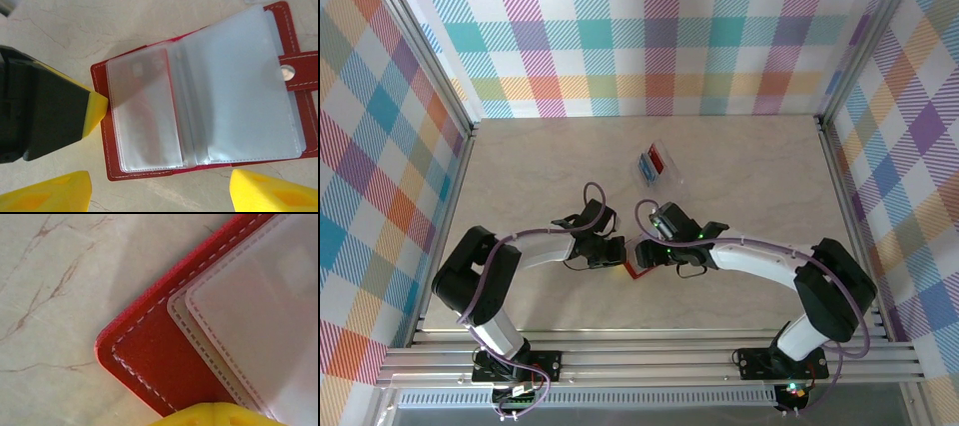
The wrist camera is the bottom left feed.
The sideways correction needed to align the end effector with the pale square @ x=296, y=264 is 20 millimeters right.
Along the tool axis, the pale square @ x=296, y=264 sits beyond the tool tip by 10 millimeters.
